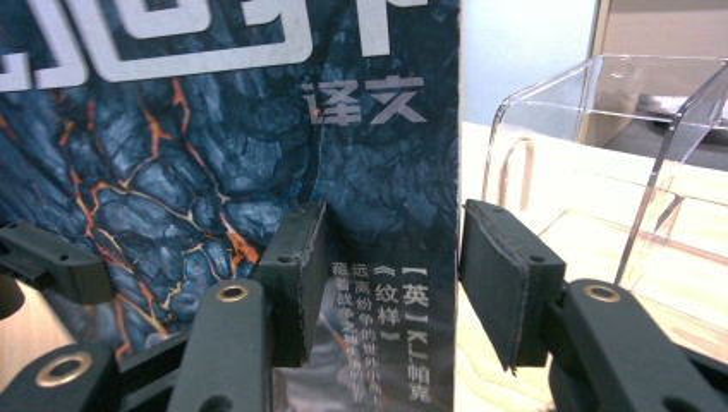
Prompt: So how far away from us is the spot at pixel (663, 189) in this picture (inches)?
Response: Roughly 8.3 inches from the viewpoint.

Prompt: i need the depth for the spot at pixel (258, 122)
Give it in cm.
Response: Estimated at 10.9 centimeters.

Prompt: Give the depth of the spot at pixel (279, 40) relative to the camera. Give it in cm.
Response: About 9.9 centimeters.

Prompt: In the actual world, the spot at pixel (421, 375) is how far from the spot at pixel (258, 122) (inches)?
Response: Straight line: 4.1 inches.

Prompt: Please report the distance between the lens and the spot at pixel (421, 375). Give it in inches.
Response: Roughly 5.3 inches.

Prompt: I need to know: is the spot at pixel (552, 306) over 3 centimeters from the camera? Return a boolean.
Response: true

